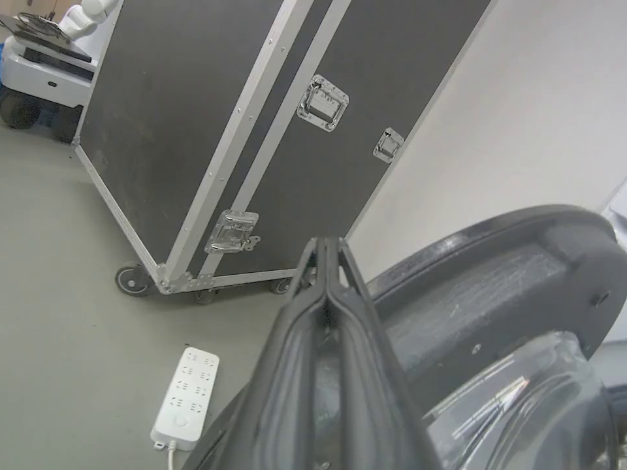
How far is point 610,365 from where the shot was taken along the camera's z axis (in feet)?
1.313

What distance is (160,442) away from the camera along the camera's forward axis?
0.631m

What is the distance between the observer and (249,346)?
3.206 ft

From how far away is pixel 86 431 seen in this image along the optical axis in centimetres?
59.1

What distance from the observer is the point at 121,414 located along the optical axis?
2.139ft

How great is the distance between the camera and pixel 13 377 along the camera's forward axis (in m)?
0.611

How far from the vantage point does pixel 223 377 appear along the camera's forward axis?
0.825m

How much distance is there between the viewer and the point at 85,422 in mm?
602

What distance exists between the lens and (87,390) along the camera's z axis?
65.5 centimetres
